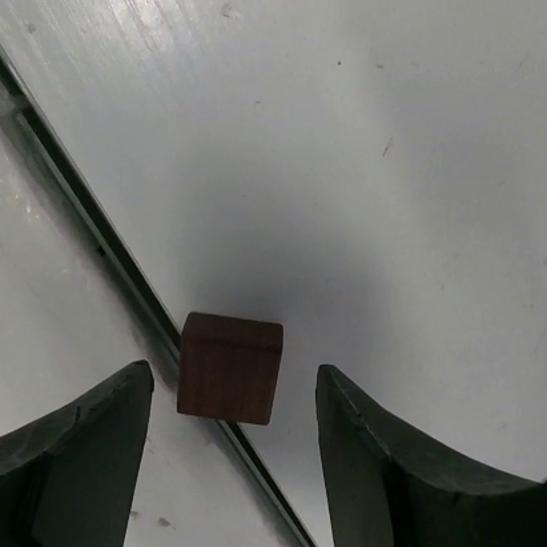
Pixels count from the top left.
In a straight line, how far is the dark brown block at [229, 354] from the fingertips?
0.006 meters.
